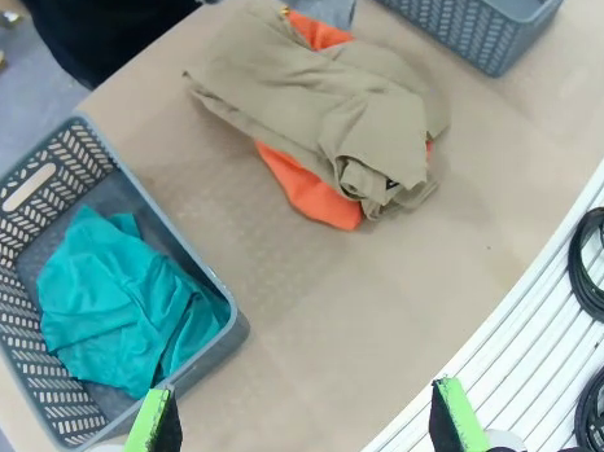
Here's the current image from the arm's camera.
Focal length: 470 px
Which is the more distant of the spot at (274,275) and the spot at (175,376)?
A: the spot at (274,275)
B: the spot at (175,376)
A: the spot at (274,275)
How far does the camera sit from the spot at (196,196)?
A: 11 inches
B: 22 inches
B: 22 inches
What depth would a depth sensor at the camera report for the spot at (322,203)?
A: 218 inches
B: 45 inches
C: 99 inches
D: 21 inches
D: 21 inches
Hey, which is nearer the camera, the spot at (259,412) or the spot at (367,14)?
A: the spot at (367,14)
B: the spot at (259,412)
B: the spot at (259,412)
Tell me the distance from the camera to the spot at (163,122).
A: 11 inches
B: 111 inches
C: 24 inches
D: 51 inches
C: 24 inches
How far is the spot at (259,412) away from the spot at (163,122)?
A: 9 inches
B: 5 inches
C: 15 inches
C: 15 inches
Measure the spot at (274,275) to the spot at (175,376), straight line.
A: 7 inches
B: 10 inches
A: 7 inches
